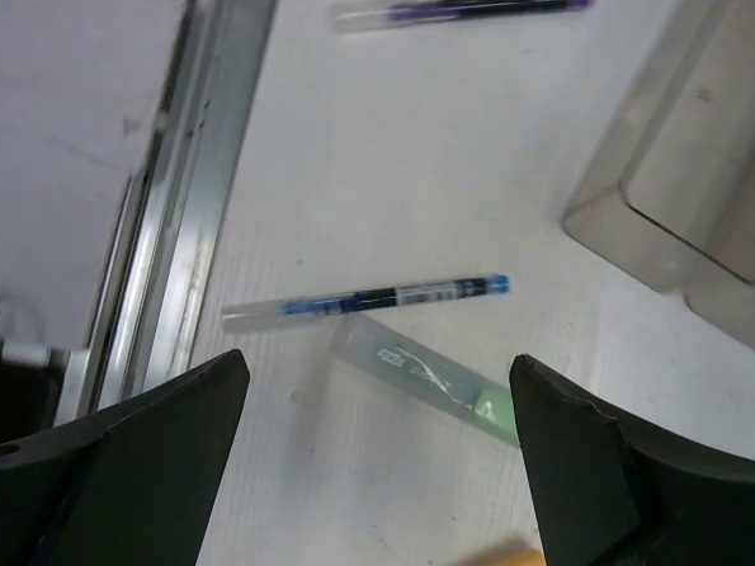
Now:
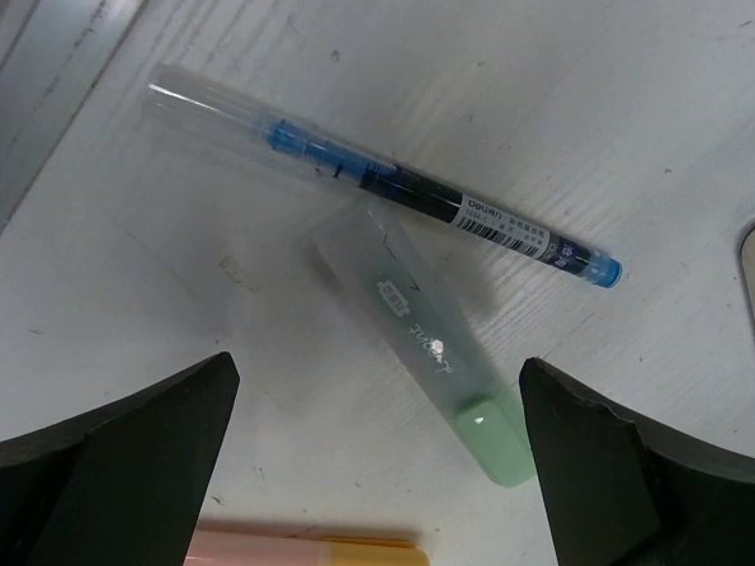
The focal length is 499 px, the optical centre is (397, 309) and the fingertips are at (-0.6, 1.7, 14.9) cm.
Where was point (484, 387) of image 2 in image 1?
[477, 386]
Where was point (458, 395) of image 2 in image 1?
[466, 399]
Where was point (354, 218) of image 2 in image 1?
[347, 328]
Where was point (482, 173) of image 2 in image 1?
[398, 273]
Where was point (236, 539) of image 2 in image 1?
out of view
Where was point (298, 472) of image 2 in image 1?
[408, 528]
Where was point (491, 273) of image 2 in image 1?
[442, 321]
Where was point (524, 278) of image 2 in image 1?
[461, 313]
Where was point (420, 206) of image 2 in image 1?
[377, 305]
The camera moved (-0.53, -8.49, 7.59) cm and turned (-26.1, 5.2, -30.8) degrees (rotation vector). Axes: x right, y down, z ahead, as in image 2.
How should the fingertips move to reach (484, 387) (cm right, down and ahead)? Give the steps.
Same point in image 1: (477, 386)
Lens distortion: small
Corrected for the turn = (477, 386) rotated by (26.1, -5.2, 30.8) degrees = (444, 184)
Disparity in y = 184 - 387 = -203 px
Pixels from centre = 184 - 309 = -125 px
Depth = (focal length * move down - pixels from centre * move ahead) / disparity = (499 * (-8.49) - (-125) * 7.59) / (-203) = (-4236.51 - (-948.75)) / (-203) = -3287.76 / (-203) = 16.2 cm
Right of the camera = (x - centre x) * depth / focal length = (484 - 397) * 16.2 / 499 = 2.8 cm
Down from the camera = (y - centre y) * depth / focal length = (387 - 309) * 16.2 / 499 = 2.5 cm
From the fingertips = (right, down, depth) - fingertips = (2.8, 2.5, 16.2) - (-0.6, 1.7, 14.9) = (3.4, 0.8, 1.3) cm
Between the fingers? maybe
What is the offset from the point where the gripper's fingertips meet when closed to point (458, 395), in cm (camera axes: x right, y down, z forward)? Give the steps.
Same point in image 1: (466, 399)
Lens distortion: small
Corrected for the turn = (466, 399) rotated by (26.1, -5.2, 30.8) degrees = (427, 189)
Disparity in y = 189 - 395 = -206 px
Pixels from centre = 189 - 309 = -120 px
Depth = (focal length * move down - pixels from centre * move ahead) / disparity = (499 * (-8.49) - (-120) * 7.59) / (-206) = (-4236.51 - (-910.8)) / (-206) = -3325.71 / (-206) = 16.1 cm
Right of the camera = (x - centre x) * depth / focal length = (458 - 397) * 16.1 / 499 = 2.0 cm
Down from the camera = (y - centre y) * depth / focal length = (395 - 309) * 16.1 / 499 = 2.8 cm
From the fingertips = (right, down, depth) - fingertips = (2.0, 2.8, 16.1) - (-0.6, 1.7, 14.9) = (2.6, 1.1, 1.2) cm
Between the fingers? maybe
